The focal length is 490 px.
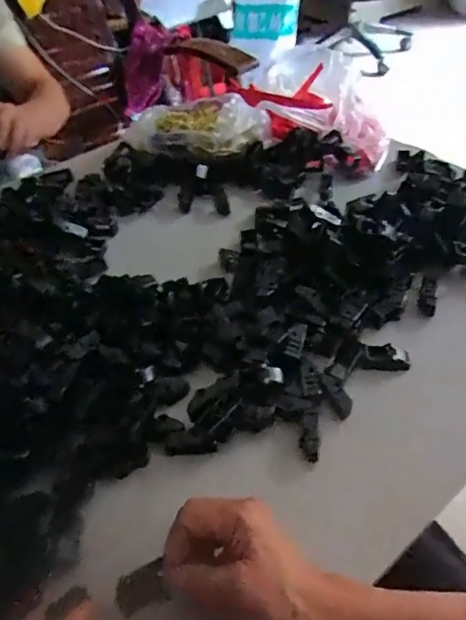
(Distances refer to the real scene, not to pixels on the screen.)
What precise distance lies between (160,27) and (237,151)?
1.175 metres

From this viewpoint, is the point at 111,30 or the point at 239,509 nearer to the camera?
the point at 239,509

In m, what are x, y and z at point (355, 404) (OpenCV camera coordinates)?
(0.115, 0.088, 0.458)

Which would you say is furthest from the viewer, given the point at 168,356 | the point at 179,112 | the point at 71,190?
the point at 179,112

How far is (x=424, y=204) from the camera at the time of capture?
57.8 cm

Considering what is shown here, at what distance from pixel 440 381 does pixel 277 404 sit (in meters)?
0.162

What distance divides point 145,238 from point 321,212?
249mm

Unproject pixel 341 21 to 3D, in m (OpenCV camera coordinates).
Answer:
(0.510, -1.353, 2.174)

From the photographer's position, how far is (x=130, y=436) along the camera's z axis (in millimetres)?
463

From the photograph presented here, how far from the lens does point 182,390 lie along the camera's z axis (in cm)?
49.3

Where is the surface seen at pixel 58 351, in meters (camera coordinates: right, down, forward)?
(-0.173, 0.040, 0.499)

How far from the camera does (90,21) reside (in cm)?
149.6

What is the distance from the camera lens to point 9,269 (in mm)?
637

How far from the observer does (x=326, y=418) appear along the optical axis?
456 millimetres

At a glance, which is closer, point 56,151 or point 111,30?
point 56,151

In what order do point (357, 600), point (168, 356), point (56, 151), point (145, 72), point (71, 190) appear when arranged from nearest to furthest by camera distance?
point (357, 600) → point (168, 356) → point (71, 190) → point (56, 151) → point (145, 72)

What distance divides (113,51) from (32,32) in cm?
23.2

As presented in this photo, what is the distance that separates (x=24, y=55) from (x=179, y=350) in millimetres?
768

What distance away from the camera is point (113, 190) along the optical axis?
0.733m

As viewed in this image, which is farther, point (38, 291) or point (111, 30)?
point (111, 30)

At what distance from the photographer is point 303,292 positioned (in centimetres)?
53.5

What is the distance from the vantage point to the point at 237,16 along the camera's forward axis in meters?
1.731

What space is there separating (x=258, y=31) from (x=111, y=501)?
1.751 metres
